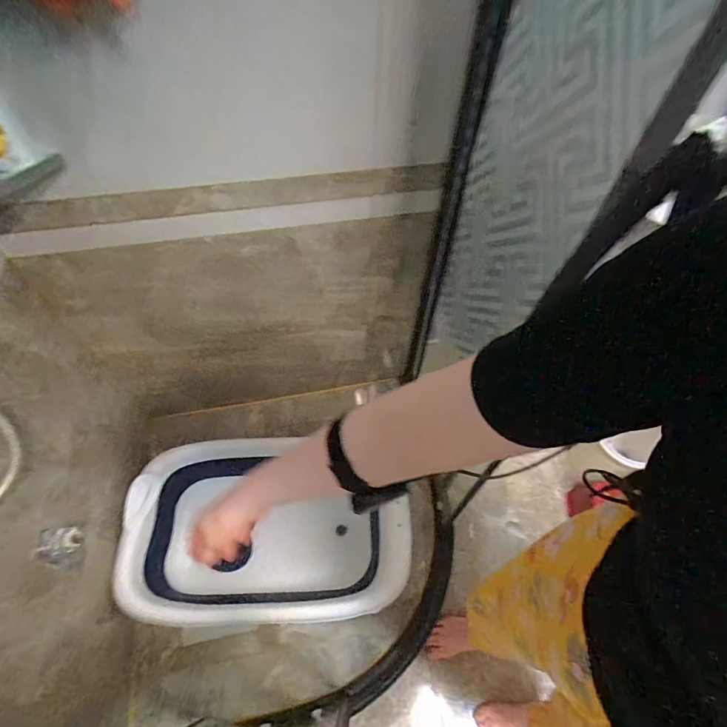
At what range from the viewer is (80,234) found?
0.91m

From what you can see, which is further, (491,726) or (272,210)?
(491,726)

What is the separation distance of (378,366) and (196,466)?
696mm

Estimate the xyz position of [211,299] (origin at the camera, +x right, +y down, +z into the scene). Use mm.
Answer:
(-423, -178, 1161)

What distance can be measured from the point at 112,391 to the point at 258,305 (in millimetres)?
505

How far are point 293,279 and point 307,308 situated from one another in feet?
0.42

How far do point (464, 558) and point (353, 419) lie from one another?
113.4cm

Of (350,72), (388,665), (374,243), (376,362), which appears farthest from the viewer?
(376,362)

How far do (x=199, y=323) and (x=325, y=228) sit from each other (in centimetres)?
50.8

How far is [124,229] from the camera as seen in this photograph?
916 mm

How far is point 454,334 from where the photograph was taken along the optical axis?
3.408 feet

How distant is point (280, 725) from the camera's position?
3.461 feet

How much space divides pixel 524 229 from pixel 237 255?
681mm

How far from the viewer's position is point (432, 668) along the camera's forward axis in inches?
46.06

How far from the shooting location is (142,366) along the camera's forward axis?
4.177ft

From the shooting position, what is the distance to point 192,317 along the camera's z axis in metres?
1.21

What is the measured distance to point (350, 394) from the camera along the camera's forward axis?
1619 millimetres

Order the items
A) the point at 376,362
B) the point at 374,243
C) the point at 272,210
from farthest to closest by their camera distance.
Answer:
the point at 376,362 > the point at 374,243 > the point at 272,210

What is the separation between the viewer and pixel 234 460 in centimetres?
136.0

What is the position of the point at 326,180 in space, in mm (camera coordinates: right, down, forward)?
(-77, -383, 874)

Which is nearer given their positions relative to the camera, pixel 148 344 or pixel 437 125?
pixel 437 125

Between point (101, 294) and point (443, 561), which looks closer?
point (101, 294)

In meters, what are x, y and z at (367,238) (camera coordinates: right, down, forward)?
(0.010, -0.310, 1.039)
